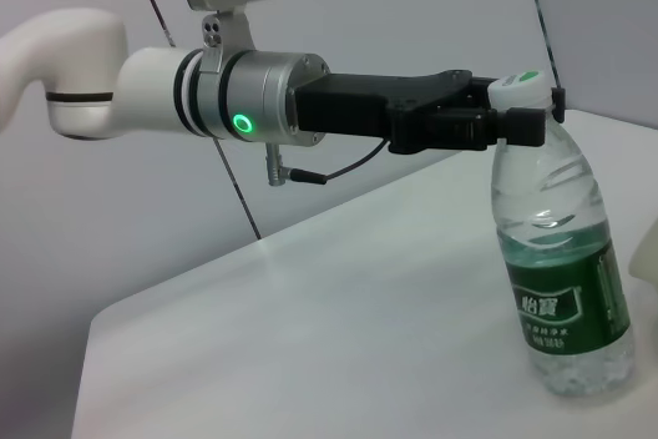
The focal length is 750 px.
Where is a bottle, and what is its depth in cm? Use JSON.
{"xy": [552, 228], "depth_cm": 38.4}
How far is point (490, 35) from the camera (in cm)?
87.3
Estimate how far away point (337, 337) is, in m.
0.595
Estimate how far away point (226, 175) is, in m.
0.844
